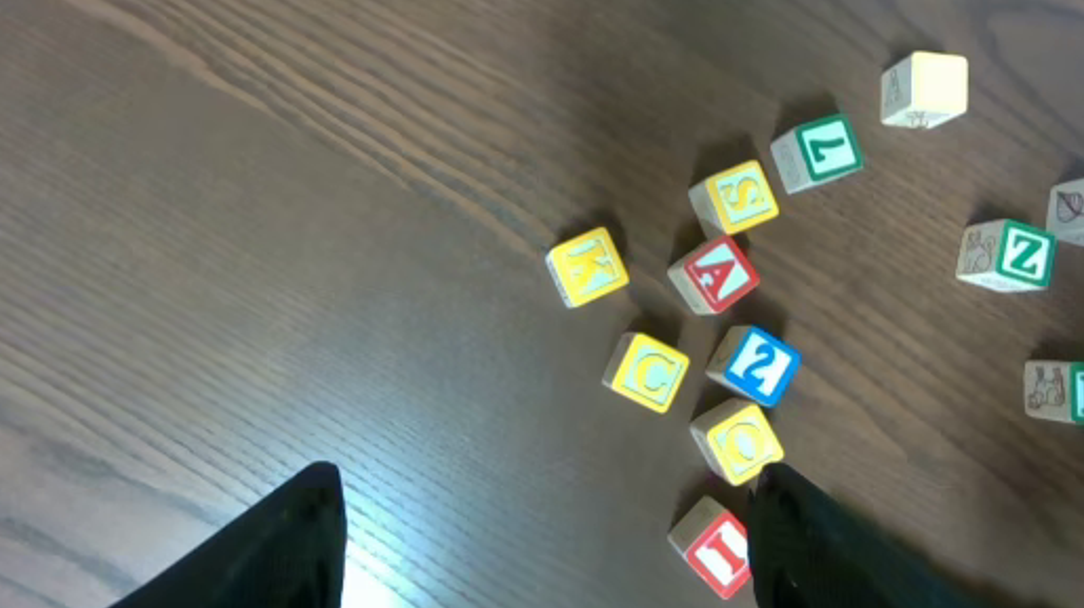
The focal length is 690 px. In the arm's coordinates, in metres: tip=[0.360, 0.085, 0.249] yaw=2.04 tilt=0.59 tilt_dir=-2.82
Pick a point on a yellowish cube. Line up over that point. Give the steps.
Yellowish cube: pixel (735, 205)
Where the gripper would land: (489, 388)
Offset right in the image ≈ 0.118 m
Offset up in the image ≈ 0.091 m
Image right, in the arm's axes = (cos(yaw), sin(yaw)) = (cos(2.04), sin(2.04)) = (-0.452, 0.892)
Image up, in the arm's axes = (-sin(yaw), cos(yaw)) = (-0.892, -0.452)
Move = offset right · image right + offset up · image up = 0.118 · (-0.452, 0.892) + 0.091 · (-0.892, -0.452) = (-0.135, 0.064) m
New position = tip + move = (0.360, 0.085) + (-0.135, 0.064) = (0.225, 0.149) m
Distance to move = √((-0.135)² + 0.064²) = 0.149 m
Lined up to begin with (within 0.02 m)? 0.149 ≥ 0.02, so no
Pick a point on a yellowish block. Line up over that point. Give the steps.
Yellowish block: pixel (731, 430)
Where the gripper would land: (489, 388)
Offset right in the image ≈ 0.114 m
Offset up in the image ≈ -0.018 m
Image right, in the arm's axes = (cos(yaw), sin(yaw)) = (cos(2.04), sin(2.04)) = (-0.452, 0.892)
Image up, in the arm's axes = (-sin(yaw), cos(yaw)) = (-0.892, -0.452)
Move = offset right · image right + offset up · image up = 0.114 · (-0.452, 0.892) + (-0.018) · (-0.892, -0.452) = (-0.035, 0.110) m
New position = tip + move = (0.360, 0.085) + (-0.035, 0.110) = (0.325, 0.195) m
Distance to move = √((-0.035)² + 0.110²) = 0.115 m
Lined up to begin with (within 0.02 m)? 0.115 ≥ 0.02, so no
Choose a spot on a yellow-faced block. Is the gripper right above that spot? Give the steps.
Yellow-faced block: pixel (586, 268)
Where the gripper would land: (489, 388)
Offset right in the image ≈ 0.045 m
Offset up in the image ≈ 0.059 m
Image right, in the arm's axes = (cos(yaw), sin(yaw)) = (cos(2.04), sin(2.04)) = (-0.452, 0.892)
Image up, in the arm's axes = (-sin(yaw), cos(yaw)) = (-0.892, -0.452)
Move = offset right · image right + offset up · image up = 0.045 · (-0.452, 0.892) + 0.059 · (-0.892, -0.452) = (-0.073, 0.013) m
New position = tip + move = (0.360, 0.085) + (-0.073, 0.013) = (0.287, 0.098) m
Distance to move = √((-0.073)² + 0.013²) = 0.074 m
Lined up (within 0.02 m)? 0.074 ≥ 0.02, so no
